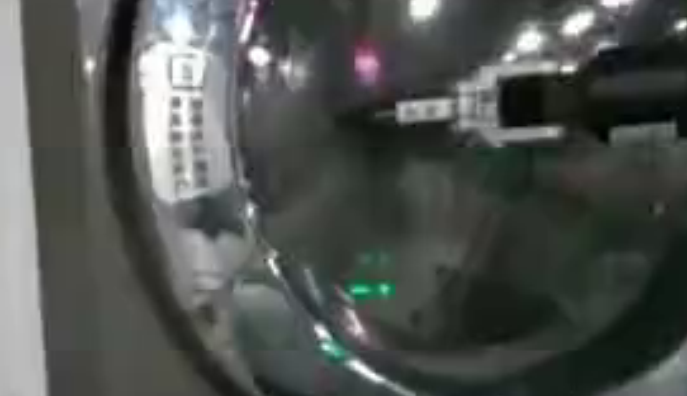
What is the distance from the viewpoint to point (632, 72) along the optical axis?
1.461ft

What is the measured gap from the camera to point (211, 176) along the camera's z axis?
0.56 metres

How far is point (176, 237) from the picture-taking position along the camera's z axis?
56.6cm

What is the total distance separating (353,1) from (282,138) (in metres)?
0.11

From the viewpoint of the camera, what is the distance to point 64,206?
60.1 centimetres

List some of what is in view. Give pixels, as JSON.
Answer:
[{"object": "door", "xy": [439, 237]}]

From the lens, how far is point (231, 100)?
56.4 cm

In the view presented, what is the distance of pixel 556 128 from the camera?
0.46m

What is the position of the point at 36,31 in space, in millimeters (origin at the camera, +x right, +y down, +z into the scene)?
(-225, -122, 600)

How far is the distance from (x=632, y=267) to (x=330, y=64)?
0.25m

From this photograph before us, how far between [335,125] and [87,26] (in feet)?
0.63

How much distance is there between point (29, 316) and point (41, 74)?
787 mm

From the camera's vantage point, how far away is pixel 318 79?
0.60 m

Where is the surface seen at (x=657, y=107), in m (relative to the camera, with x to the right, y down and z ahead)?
(0.154, -0.044, 0.444)

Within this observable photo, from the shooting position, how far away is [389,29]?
0.61m
